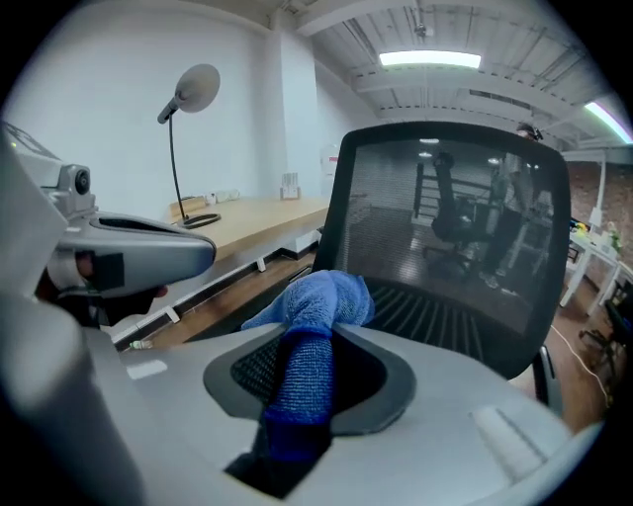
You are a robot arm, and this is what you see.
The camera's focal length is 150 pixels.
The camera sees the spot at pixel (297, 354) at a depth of 2.9 inches.
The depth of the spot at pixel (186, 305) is 38.3 inches.
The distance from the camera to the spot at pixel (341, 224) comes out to 12.2 inches.
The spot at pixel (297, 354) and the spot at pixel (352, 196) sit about 11.6 inches from each other.
